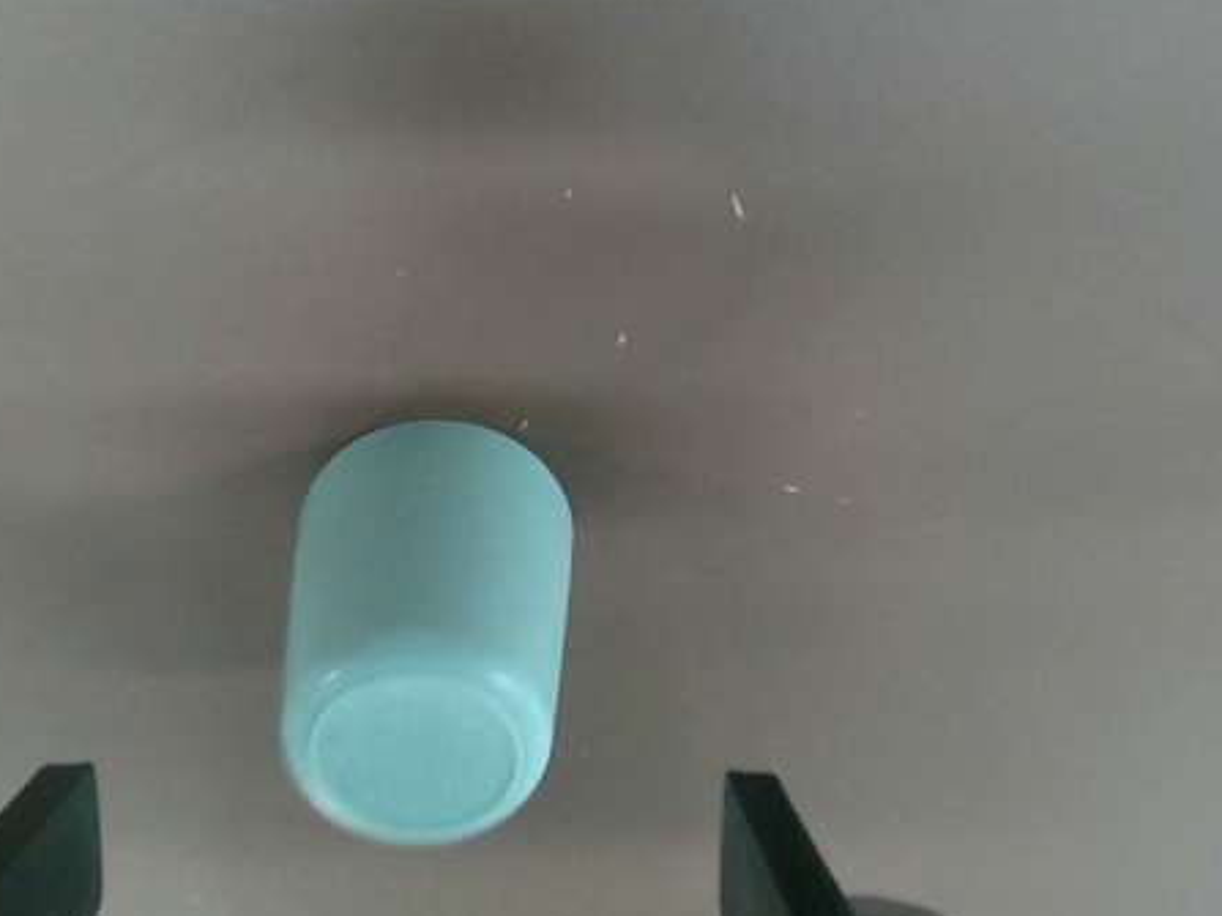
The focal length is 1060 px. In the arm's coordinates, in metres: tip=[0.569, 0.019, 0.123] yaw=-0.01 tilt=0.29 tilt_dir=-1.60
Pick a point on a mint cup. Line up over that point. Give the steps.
Mint cup: at (438, 529)
Going straight down, the gripper lands at: (439, 548)
Offset right in the image ≈ -0.001 m
Offset up in the image ≈ -0.002 m
Image right, in the arm's axes = (cos(yaw), sin(yaw)) = (cos(-0.01), sin(-0.01)) = (1.000, -0.010)
Image up, in the arm's axes = (-sin(yaw), cos(yaw)) = (0.010, 1.000)
Move = offset right × image right + offset up × image up = -0.001 × (1.000, -0.010) + (-0.002) × (0.010, 1.000) = (-0.001, -0.002) m
New position = tip + move = (0.569, 0.019) + (-0.001, -0.002) = (0.568, 0.017) m
Length of the move = √((-0.001)² + (-0.002)²) = 0.002 m
Lined up to begin with (within 0.02 m)? 0.002 < 0.02, so yes
